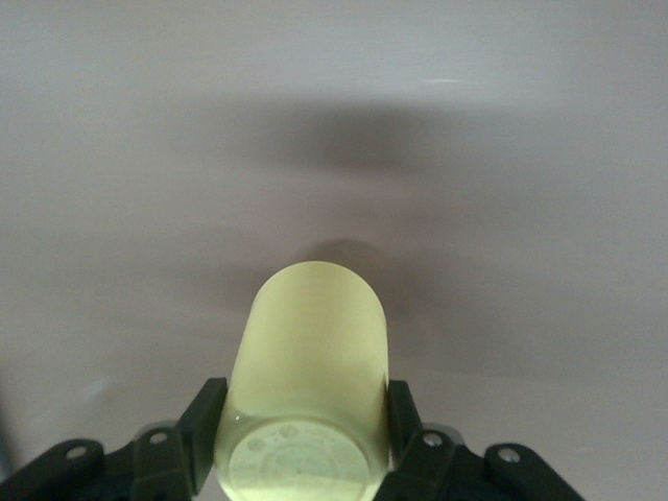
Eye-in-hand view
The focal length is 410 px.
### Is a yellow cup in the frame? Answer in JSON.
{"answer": true}

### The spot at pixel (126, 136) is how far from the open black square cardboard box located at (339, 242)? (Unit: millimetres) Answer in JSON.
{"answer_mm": null}

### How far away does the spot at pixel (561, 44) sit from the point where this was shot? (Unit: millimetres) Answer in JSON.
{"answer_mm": 198}

